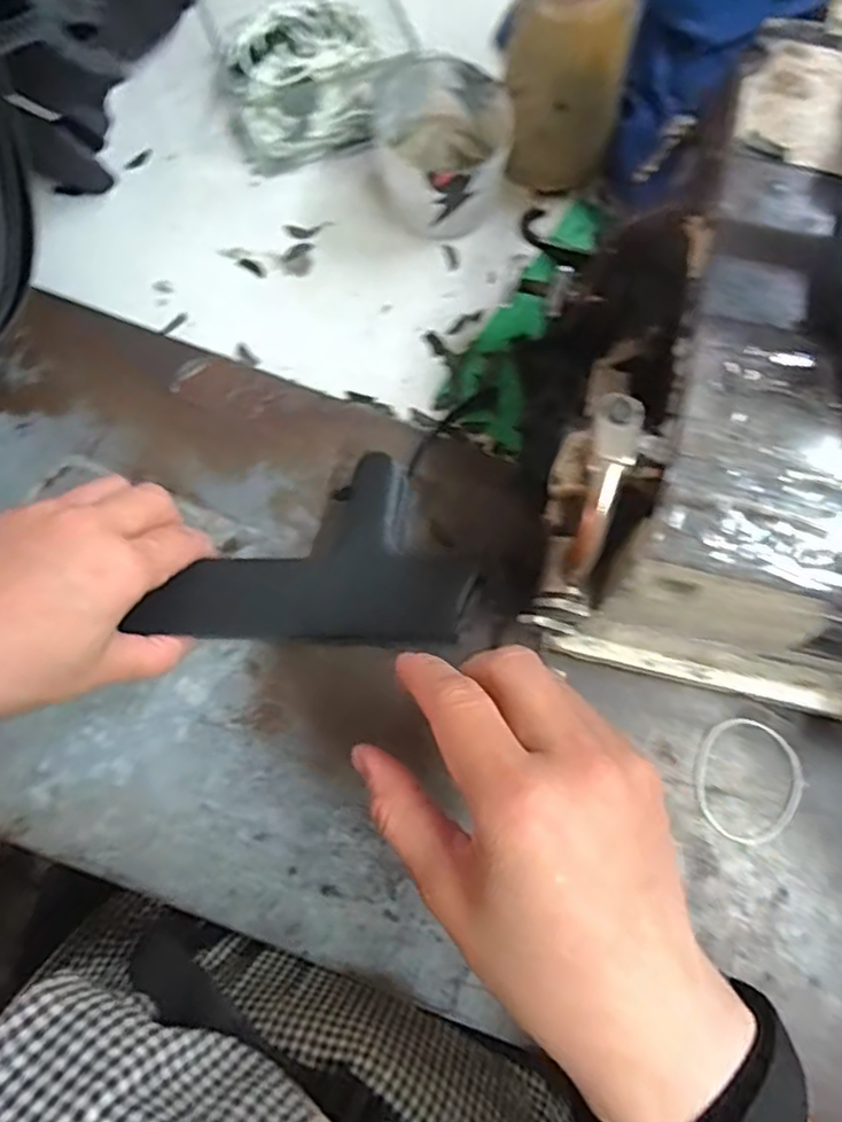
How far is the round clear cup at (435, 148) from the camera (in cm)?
39.3
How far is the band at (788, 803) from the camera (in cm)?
34.2
